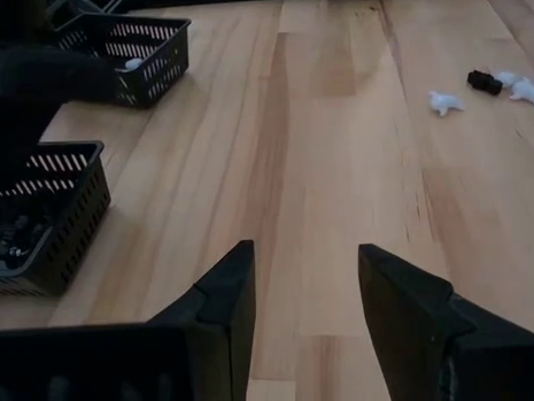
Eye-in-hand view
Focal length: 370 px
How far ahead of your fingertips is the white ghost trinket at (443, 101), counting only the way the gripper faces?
Approximately 26.0 centimeters.
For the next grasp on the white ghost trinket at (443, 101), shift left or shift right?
Right.
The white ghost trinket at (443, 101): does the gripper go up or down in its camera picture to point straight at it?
Up.
